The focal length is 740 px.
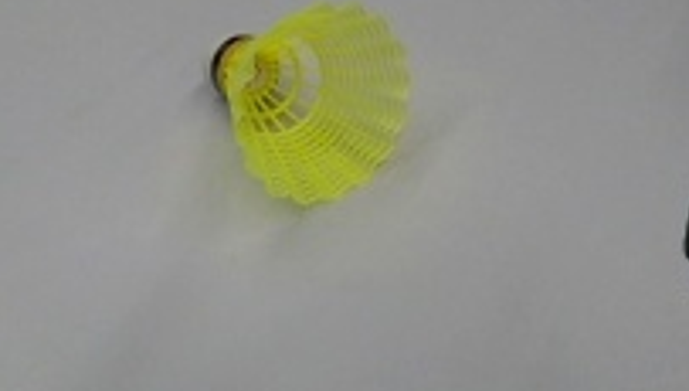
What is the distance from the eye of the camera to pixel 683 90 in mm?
275

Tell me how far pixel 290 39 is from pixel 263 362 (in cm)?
9.9

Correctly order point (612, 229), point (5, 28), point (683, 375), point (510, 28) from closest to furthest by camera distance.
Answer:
point (683, 375)
point (612, 229)
point (510, 28)
point (5, 28)

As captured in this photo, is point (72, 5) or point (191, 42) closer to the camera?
point (191, 42)

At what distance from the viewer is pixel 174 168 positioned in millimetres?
260

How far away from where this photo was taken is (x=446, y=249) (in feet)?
0.748

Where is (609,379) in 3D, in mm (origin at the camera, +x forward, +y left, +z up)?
(196, -65, -45)

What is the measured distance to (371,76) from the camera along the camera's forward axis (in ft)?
0.818

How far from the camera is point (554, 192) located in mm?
243

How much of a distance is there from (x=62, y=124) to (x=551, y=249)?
0.612 feet

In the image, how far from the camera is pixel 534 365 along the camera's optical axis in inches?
7.85

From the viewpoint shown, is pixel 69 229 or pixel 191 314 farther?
pixel 69 229

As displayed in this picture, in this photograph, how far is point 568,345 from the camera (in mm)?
203

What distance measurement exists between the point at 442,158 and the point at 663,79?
0.092m

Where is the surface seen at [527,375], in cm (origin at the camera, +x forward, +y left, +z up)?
(19.7, -4.6, -4.5)

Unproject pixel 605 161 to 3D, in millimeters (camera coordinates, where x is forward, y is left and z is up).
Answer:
(251, -85, 12)

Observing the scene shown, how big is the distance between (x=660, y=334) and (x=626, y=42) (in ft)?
0.455

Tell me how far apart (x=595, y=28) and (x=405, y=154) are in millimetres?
109

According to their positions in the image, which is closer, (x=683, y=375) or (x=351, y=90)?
(x=683, y=375)

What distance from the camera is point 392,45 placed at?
0.241 metres

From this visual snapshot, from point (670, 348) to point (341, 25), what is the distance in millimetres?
129

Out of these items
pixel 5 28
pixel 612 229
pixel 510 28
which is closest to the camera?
pixel 612 229

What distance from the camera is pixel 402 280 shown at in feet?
0.723
